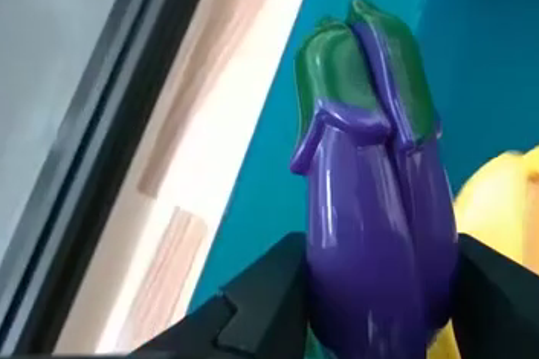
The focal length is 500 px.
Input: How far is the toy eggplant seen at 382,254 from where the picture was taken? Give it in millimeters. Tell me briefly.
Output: Close to 81 mm.
